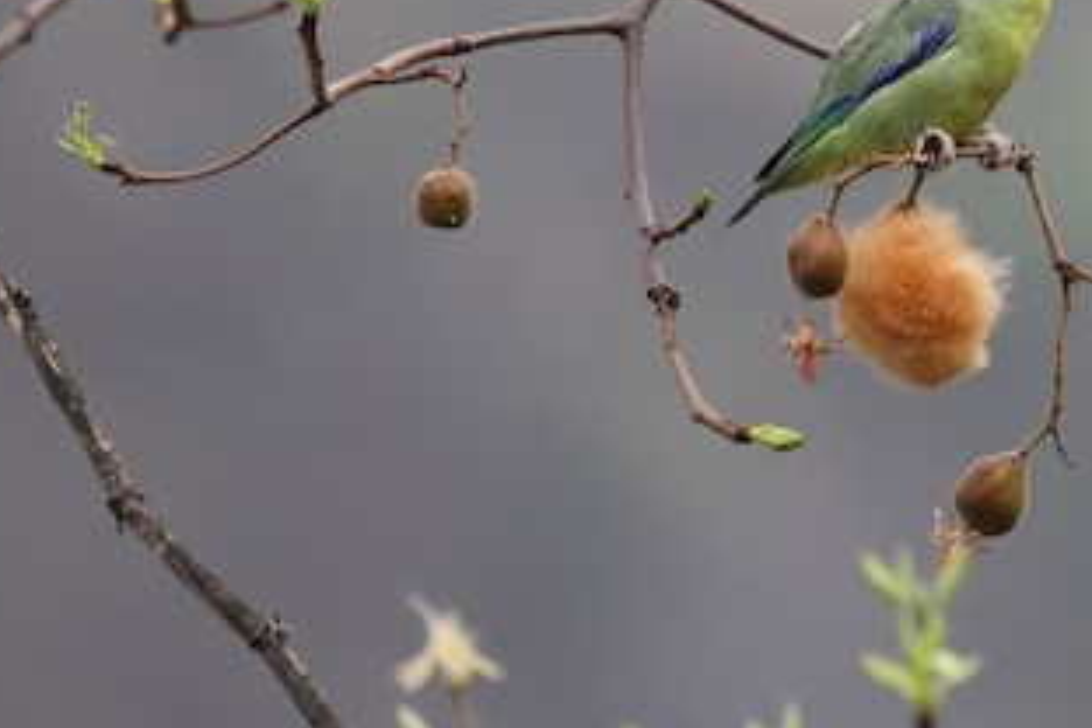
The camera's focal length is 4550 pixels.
measured depth of the spot at (943, 85) ... 4.3 feet
the fuzzy orange seed pod at pixel (918, 299) range from camera ... 3.8 feet
the spot at (1002, 19) distance from lens ... 4.4 feet
the spot at (894, 33) depth from viewpoint ... 4.3 feet
line length the fuzzy orange seed pod at pixel (918, 299) to the spot at (943, 85) ... 0.5 feet
point-to-point distance the spot at (894, 33)–the spot at (1002, 19) ... 0.1 feet
